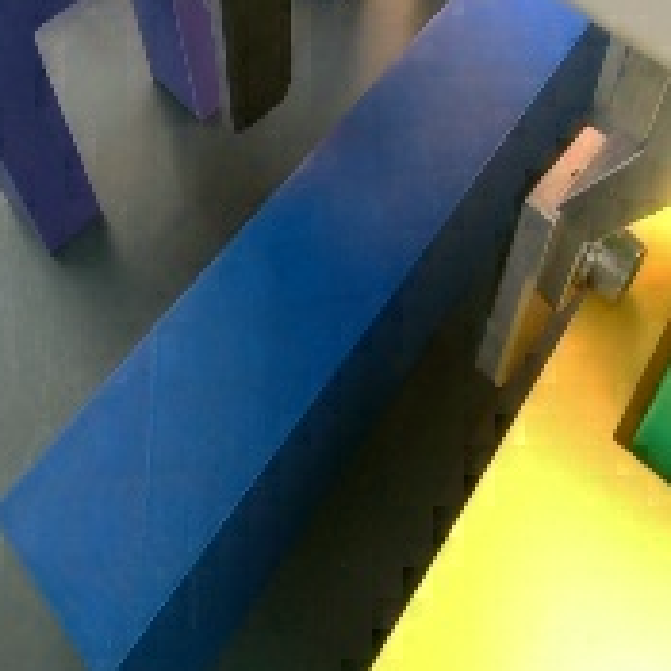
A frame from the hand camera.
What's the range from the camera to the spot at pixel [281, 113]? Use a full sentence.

The spot at pixel [281, 113] lies at roughly 216 mm from the camera.

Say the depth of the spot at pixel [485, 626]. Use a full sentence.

The depth at the spot at pixel [485, 626] is 85 mm.

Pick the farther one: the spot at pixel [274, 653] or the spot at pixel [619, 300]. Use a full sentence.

In terms of distance to the camera, between the spot at pixel [274, 653] and the spot at pixel [619, 300] the larger belongs to the spot at pixel [274, 653].

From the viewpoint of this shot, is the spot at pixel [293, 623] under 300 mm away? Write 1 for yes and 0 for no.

1

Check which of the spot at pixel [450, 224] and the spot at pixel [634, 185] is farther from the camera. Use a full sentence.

When the spot at pixel [450, 224] and the spot at pixel [634, 185] are compared by camera distance, the farther is the spot at pixel [450, 224].

